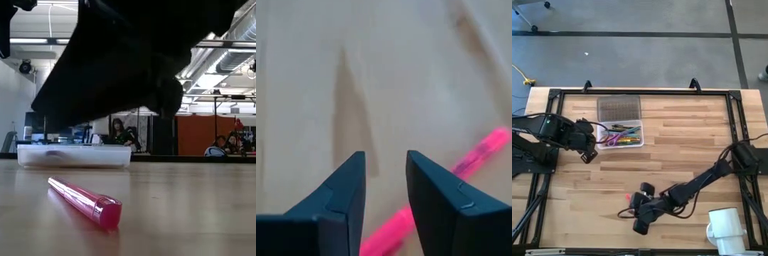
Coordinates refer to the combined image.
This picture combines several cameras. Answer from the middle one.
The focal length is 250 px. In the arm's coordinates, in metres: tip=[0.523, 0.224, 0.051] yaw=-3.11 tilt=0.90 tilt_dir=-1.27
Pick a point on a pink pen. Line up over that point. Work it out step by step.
Pink pen: at (479, 155)
Where the gripper would land: (405, 186)
Gap right in the picture ≈ 0.044 m
Gap up in the picture ≈ 0.014 m
Picture right, in the arm's axes = (cos(yaw), sin(yaw)) = (cos(-3.11), sin(-3.11)) = (-1.000, -0.032)
Picture up, in the arm's axes = (-sin(yaw), cos(yaw)) = (0.032, -1.000)
Move = gap right · picture right + gap up · picture up = 0.044 · (-1.000, -0.032) + 0.014 · (0.032, -1.000) = (-0.044, -0.015) m
New position = tip + move = (0.523, 0.224) + (-0.044, -0.015) = (0.479, 0.209) m
Length of the move = √((-0.044)² + (-0.015)²) = 0.046 m
Lined up to begin with (within 0.02 m)? 0.046 ≥ 0.02, so no
